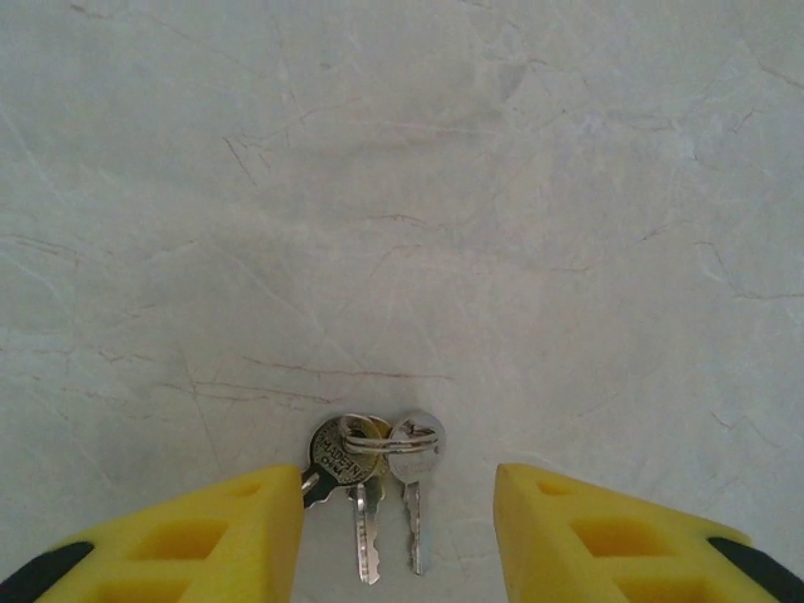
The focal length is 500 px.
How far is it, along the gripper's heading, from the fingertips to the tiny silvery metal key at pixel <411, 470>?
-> 1.8 cm
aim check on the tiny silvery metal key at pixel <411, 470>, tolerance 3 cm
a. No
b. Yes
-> b.
